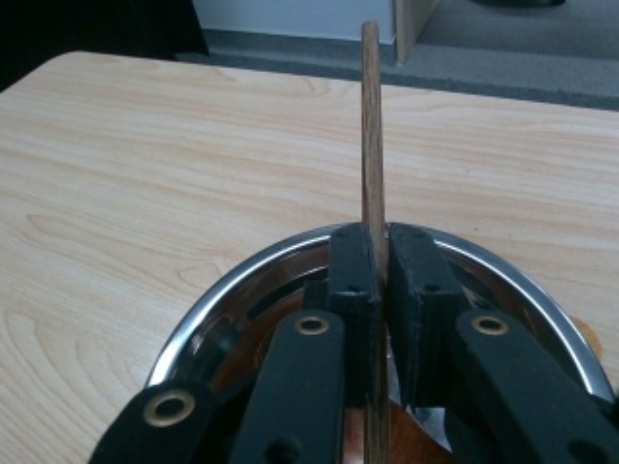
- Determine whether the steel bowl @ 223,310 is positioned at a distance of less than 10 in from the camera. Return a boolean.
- true
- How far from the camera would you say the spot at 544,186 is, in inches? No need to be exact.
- about 9 in
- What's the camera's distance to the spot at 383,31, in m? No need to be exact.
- about 1.36 m
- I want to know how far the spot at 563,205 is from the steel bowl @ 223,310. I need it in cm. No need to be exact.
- about 18 cm
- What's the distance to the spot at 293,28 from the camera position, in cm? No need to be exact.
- about 150 cm
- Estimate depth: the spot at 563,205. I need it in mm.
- about 207 mm
